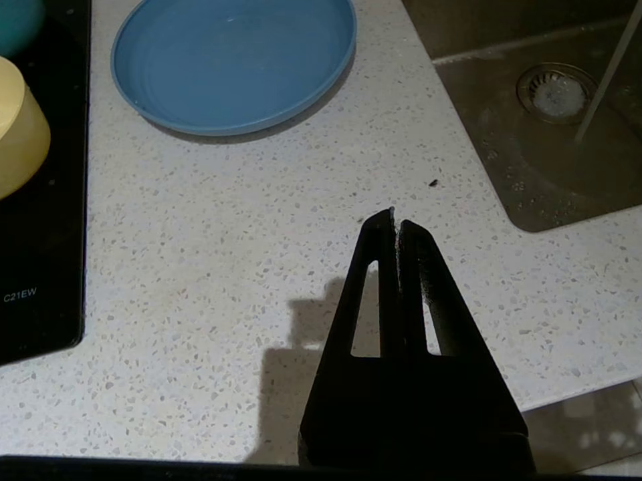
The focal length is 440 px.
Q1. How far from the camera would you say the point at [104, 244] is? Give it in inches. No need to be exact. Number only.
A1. 13

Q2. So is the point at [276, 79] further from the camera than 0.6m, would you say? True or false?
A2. false

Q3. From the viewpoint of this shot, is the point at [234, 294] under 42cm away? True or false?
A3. true

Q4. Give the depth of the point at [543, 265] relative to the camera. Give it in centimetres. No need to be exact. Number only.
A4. 27

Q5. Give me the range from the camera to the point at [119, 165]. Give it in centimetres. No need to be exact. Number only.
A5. 35

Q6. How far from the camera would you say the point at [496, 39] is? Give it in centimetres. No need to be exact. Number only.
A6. 65

